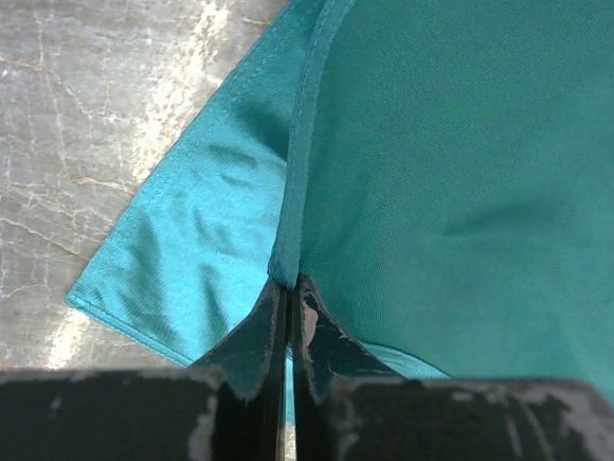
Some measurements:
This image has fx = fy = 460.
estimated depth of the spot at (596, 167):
0.181 meters
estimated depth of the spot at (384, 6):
0.150 meters
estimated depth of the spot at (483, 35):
0.155 meters
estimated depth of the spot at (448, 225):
0.191 meters
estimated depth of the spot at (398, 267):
0.200 meters
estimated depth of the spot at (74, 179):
0.182 meters
